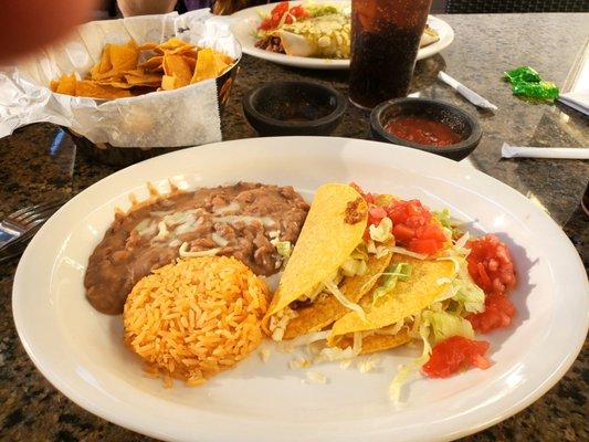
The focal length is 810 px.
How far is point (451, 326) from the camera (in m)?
0.57
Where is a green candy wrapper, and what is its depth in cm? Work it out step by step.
Position in the image: (530, 84)
Endpoints: (505, 73), (557, 96)
Apparent size = √((557 - 505)² + (96 - 73)²) = 57 px
Actual size ≈ 6.5 cm
Depth = focal length × actual size / apparent size = 810 × 6.5 / 57 = 92.4 cm
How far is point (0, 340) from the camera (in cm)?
57.6
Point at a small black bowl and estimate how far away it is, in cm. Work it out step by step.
Position in the image: (430, 113)
Endpoints: (371, 113), (481, 135)
Apparent size = √((481 - 371)² + (135 - 113)²) = 112 px
Actual size ≈ 10.4 cm
Depth = focal length × actual size / apparent size = 810 × 10.4 / 112 = 75.2 cm
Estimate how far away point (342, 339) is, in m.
0.58
